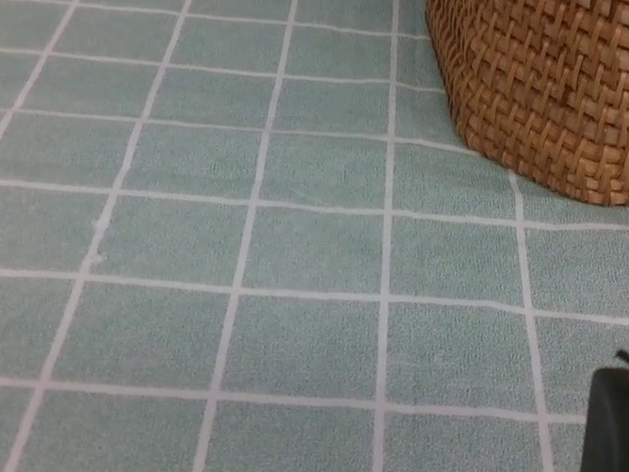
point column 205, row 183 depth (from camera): 310 millimeters.
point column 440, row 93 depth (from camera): 351 millimeters.
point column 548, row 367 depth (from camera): 260 millimeters.
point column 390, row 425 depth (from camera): 246 millimeters.
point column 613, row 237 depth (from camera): 299 millimeters.
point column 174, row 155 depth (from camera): 319 millimeters.
